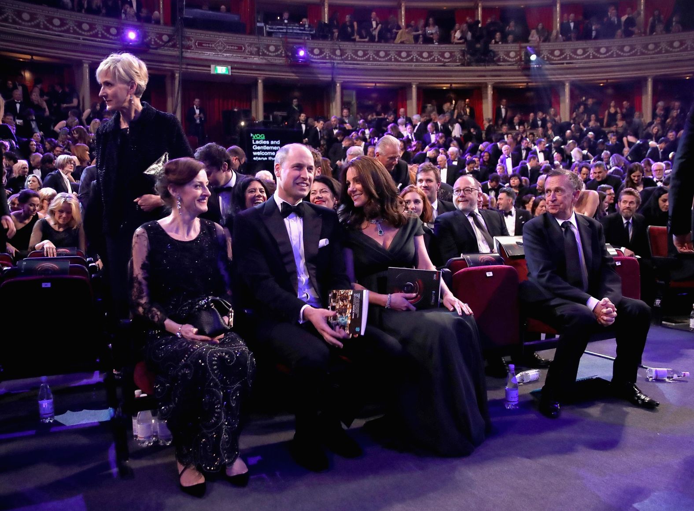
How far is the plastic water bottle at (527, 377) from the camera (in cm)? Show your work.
Edges: (516, 379), (540, 373)
True span ≈ 15.5 cm
Span in pixels = √((540 − 516)² + (379 − 373)²) = 25 px
Focal length ≈ 610 px
Depth = focal length × true span / span in pixels = 610 × 15.5 / 25 = 378.2 cm
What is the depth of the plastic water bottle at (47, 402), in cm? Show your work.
Edges: (43, 376), (47, 423)
True span ≈ 25.4 cm
Span in pixels = √((47 − 43)² + (423 − 376)²) = 47 px
Depth = focal length × true span / span in pixels = 610 × 25.4 / 47 = 329.7 cm
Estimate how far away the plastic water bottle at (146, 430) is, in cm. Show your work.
Edges: (145, 410), (145, 446)
True span ≈ 17.9 cm
Span in pixels = 446 − 410 = 36 px
Depth = focal length × true span / span in pixels = 610 × 17.9 / 36 = 303.3 cm
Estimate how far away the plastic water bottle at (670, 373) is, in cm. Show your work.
Edges: (646, 374), (689, 375)
True span ≈ 27.3 cm
Span in pixels = √((689 − 646)² + (375 − 374)²) = 43 px
Depth = focal length × true span / span in pixels = 610 × 27.3 / 43 = 387.3 cm
